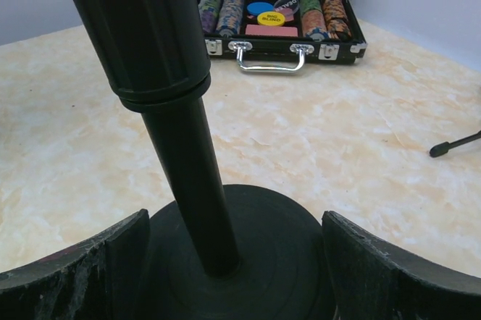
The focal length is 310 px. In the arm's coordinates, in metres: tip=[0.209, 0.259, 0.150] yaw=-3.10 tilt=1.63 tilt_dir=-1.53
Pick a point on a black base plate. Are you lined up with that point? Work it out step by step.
Black base plate: pixel (266, 307)
Where the gripper would land if lowered vertically: (235, 226)
Error right in the image ≈ 0.012 m
Error up in the image ≈ -0.040 m
Image right, in the arm's axes = (cos(yaw), sin(yaw)) = (cos(-3.10), sin(-3.10)) = (-0.999, -0.042)
Image up, in the arm's axes = (-sin(yaw), cos(yaw)) = (0.042, -0.999)
Move = error right * image right + error up * image up = 0.012 * (-0.999, -0.042) + (-0.040) * (0.042, -0.999) = (-0.014, 0.039) m
Goal = tip + move = (0.209, 0.259) + (-0.014, 0.039) = (0.195, 0.298) m
Length of the move = sqrt((-0.014)^2 + 0.039^2) = 0.041 m
Lined up (within 0.02 m)? 0.041 >= 0.02, so no
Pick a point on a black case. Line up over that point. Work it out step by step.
Black case: pixel (268, 48)
Where the gripper would land if lowered vertically: (235, 226)
Error right in the image ≈ 0.045 m
Error up in the image ≈ 0.395 m
Image right, in the arm's axes = (cos(yaw), sin(yaw)) = (cos(-3.10), sin(-3.10)) = (-0.999, -0.042)
Image up, in the arm's axes = (-sin(yaw), cos(yaw)) = (0.042, -0.999)
Move = error right * image right + error up * image up = 0.045 * (-0.999, -0.042) + 0.395 * (0.042, -0.999) = (-0.028, -0.396) m
Goal = tip + move = (0.209, 0.259) + (-0.028, -0.396) = (0.181, -0.137) m
Length of the move = sqrt((-0.028)^2 + (-0.396)^2) = 0.397 m
Lined up to begin with (within 0.02 m)? 0.397 >= 0.02, so no
